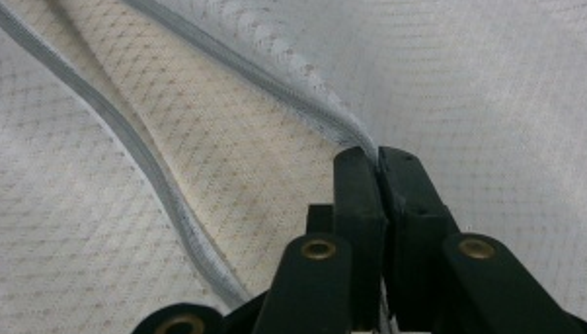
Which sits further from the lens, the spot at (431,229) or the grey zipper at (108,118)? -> The grey zipper at (108,118)
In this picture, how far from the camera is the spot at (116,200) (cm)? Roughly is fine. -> Approximately 17cm
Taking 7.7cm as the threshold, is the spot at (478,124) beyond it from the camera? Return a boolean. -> True
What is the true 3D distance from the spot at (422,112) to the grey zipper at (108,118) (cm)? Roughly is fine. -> Approximately 13cm
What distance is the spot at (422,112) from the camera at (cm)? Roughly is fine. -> Approximately 18cm
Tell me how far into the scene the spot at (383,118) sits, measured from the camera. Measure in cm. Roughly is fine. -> Approximately 18cm
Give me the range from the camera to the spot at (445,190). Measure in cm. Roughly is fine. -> Approximately 17cm
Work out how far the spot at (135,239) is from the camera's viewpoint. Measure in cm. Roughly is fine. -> Approximately 16cm
